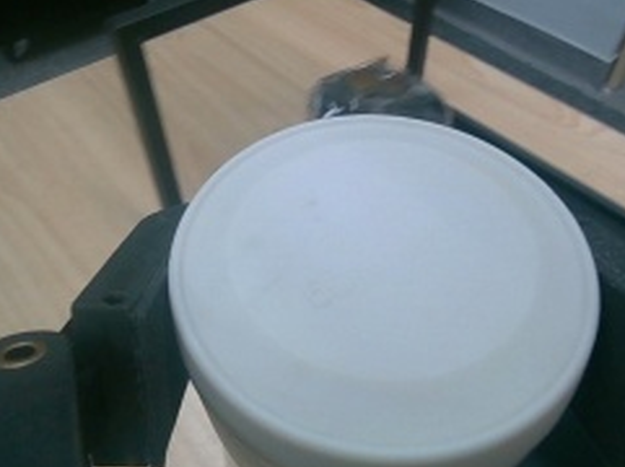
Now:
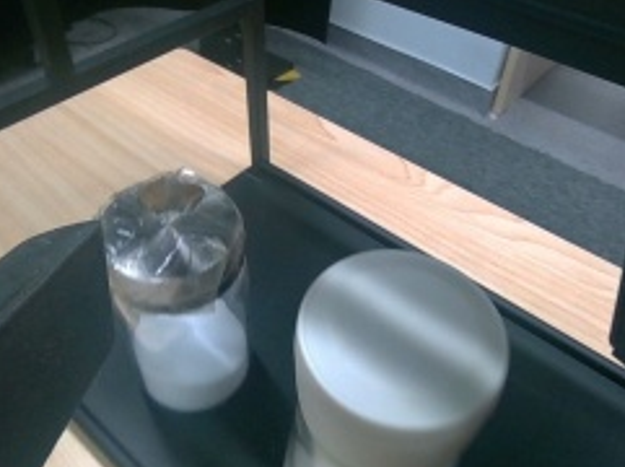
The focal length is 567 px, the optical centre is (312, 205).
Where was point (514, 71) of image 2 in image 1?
out of view
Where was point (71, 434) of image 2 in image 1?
hidden
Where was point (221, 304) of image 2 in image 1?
hidden
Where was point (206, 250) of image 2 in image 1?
hidden
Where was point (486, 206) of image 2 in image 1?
out of view
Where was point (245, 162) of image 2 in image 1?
hidden
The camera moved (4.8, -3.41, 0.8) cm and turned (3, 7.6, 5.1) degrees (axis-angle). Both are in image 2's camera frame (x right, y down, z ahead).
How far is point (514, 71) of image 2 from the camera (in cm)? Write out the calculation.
Match in image 1: out of view, so can't triangulate
Depth by eye ≈ 156.5 cm
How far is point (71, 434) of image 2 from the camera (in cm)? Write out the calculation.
Match in image 1: hidden, so can't triangulate
Depth by eye ≈ 27.1 cm
